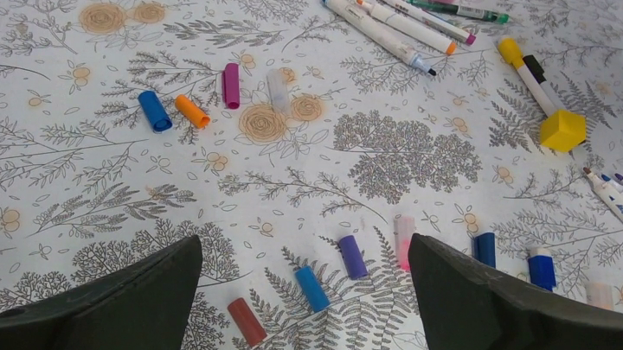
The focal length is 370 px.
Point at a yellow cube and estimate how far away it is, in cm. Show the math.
Pixel: (563, 126)
Edge pixels: (558, 150), (568, 112)
Apparent size = √((568 − 558)² + (150 − 112)²) = 39 px
Physical size ≈ 3.5 cm
Depth = focal length × physical size / apparent size = 370 × 3.5 / 39 = 33.2 cm
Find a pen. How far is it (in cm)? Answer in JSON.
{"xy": [401, 48], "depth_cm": 35.5}
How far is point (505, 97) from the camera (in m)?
0.364
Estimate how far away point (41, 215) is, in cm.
25.6
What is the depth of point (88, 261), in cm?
24.8
